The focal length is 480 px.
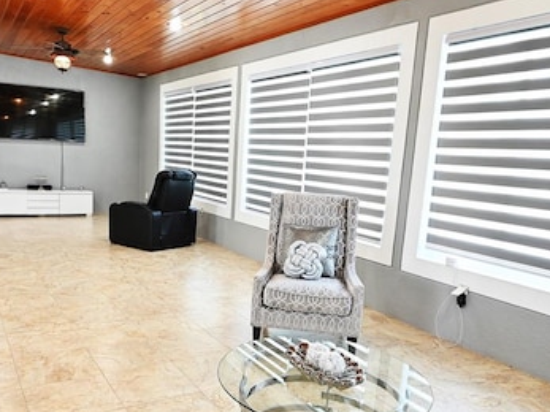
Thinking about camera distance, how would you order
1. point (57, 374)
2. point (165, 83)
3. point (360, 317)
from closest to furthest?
1. point (57, 374)
2. point (360, 317)
3. point (165, 83)

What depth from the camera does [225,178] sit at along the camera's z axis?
6506 millimetres

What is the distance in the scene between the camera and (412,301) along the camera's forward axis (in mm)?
3856

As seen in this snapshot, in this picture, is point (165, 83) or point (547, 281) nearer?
point (547, 281)

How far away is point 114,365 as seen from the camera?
2.81 meters

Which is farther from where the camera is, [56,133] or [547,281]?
[56,133]

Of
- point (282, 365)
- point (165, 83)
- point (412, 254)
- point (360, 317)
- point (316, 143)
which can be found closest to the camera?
point (282, 365)

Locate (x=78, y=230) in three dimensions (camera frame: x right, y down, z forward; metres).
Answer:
(-2.97, 0.38, 7.07)

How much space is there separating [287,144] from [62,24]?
287cm

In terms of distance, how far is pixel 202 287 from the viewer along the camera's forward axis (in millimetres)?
4586

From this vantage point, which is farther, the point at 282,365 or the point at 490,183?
the point at 490,183

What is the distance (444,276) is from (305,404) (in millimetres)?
2101

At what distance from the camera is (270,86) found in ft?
18.6

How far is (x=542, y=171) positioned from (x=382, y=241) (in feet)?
4.47

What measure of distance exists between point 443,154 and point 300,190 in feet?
5.82

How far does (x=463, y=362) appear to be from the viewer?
323 cm

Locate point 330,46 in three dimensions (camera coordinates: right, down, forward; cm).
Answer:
(52, -149, 470)

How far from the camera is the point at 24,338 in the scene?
10.2 feet

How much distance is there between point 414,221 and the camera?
3.86 meters

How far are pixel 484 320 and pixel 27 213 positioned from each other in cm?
720

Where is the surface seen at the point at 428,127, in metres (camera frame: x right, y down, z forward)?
(1.17, -0.59, 3.77)

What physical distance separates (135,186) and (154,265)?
4.30m

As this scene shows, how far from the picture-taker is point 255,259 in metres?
5.88
